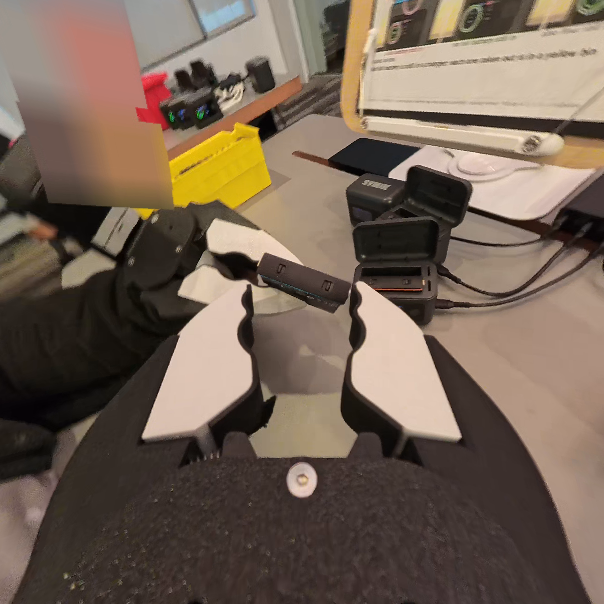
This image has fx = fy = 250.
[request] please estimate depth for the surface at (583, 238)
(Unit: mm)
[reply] around 264 millimetres
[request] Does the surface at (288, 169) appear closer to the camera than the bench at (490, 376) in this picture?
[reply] no
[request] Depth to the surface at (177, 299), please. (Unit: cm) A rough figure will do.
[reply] around 18 centimetres
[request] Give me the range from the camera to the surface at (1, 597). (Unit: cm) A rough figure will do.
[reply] around 18 centimetres
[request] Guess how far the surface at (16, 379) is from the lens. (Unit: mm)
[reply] around 279 millimetres
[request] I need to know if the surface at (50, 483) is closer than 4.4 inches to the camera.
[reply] no
